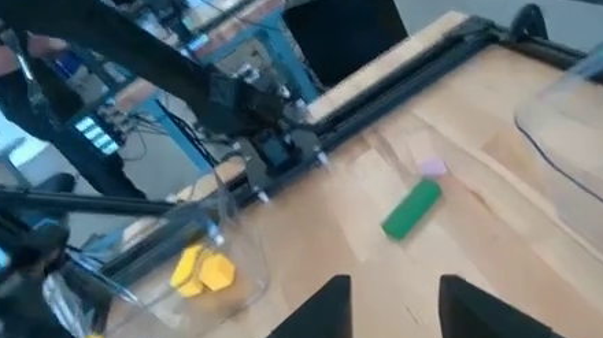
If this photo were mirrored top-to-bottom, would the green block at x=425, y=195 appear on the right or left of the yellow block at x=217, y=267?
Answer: right
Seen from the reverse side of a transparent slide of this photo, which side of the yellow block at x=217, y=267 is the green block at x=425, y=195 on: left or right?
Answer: left
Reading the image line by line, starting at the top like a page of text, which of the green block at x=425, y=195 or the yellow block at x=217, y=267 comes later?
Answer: the yellow block
